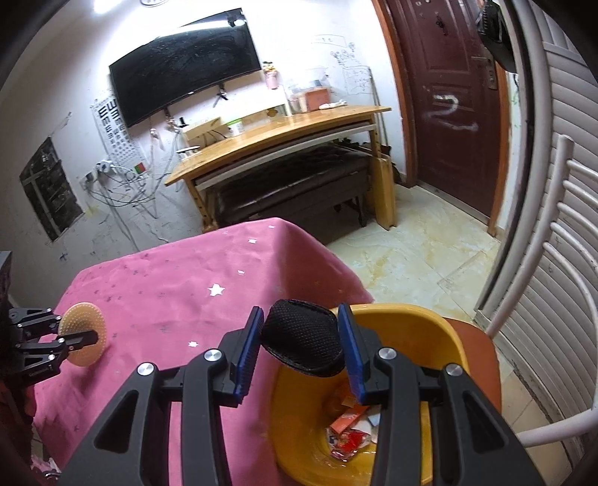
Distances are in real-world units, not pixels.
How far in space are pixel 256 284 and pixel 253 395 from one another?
9.9cm

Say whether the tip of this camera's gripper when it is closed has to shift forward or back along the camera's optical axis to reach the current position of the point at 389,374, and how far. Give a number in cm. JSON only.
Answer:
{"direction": "back", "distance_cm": 6.2}

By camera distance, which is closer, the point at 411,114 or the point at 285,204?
the point at 285,204

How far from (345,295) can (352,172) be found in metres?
0.99

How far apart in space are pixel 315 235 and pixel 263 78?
1.17 metres

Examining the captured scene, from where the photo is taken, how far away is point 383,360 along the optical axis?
0.233 ft

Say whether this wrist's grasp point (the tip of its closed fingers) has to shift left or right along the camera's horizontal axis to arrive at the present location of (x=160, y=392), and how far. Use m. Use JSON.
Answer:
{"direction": "left", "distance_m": 0.051}

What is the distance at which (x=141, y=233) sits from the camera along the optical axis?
1.49m

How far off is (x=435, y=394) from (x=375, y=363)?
0.088 ft

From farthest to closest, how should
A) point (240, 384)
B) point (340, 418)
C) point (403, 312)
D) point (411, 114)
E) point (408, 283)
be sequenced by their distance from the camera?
point (411, 114) > point (408, 283) > point (340, 418) > point (403, 312) > point (240, 384)

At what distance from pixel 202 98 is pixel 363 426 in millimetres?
1761

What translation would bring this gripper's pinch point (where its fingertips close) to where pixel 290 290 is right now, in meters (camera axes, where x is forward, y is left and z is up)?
(0.123, 0.011, -0.003)

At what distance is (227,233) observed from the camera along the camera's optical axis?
10.94 inches

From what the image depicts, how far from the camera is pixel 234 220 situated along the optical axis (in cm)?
104.9

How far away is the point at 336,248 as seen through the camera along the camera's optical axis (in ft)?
4.48

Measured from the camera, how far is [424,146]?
141.9 cm

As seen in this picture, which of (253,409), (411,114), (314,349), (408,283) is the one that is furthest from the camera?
(411,114)

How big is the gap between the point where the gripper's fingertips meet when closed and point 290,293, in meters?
0.12

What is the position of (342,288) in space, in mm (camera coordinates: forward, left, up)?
(342, -64, -51)

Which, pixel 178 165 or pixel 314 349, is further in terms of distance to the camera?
pixel 178 165

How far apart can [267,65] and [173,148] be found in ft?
2.80

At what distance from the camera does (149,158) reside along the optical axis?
1.24 m

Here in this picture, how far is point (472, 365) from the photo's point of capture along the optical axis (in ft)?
1.04

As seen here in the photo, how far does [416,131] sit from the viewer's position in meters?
1.41

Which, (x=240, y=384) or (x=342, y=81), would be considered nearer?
(x=240, y=384)

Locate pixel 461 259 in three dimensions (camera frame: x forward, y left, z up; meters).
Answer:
(1.035, -0.889, -0.024)

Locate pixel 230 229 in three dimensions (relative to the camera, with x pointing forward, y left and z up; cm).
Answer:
(28.4, 8.9, 3.3)
